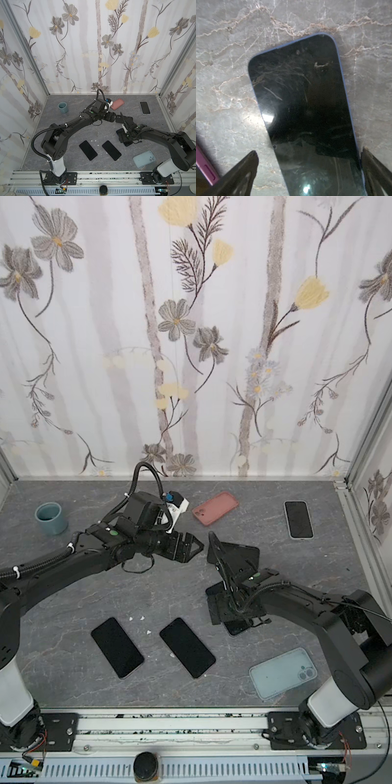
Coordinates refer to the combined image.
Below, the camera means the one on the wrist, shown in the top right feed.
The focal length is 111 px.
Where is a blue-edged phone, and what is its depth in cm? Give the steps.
Pixel: (300, 101)
Edge pixels: (268, 135), (350, 112)
Span in pixels = √((350 - 268)² + (135 - 112)²) = 85 px
True span ≈ 7.2 cm
Depth = focal length × true span / span in pixels = 111 × 7.2 / 85 = 9.4 cm
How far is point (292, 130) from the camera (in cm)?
9.4
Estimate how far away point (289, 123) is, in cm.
9.4
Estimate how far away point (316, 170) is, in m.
0.099
